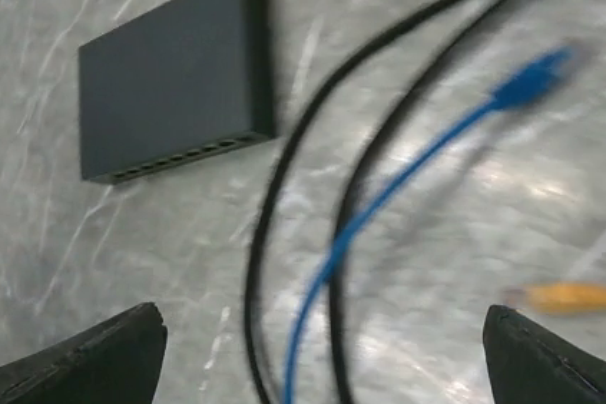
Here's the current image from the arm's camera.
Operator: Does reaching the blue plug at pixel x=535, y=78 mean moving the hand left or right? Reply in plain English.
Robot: From what I can see, right.
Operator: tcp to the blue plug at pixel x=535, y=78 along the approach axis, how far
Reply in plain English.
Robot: About 13.3 cm, forward only.
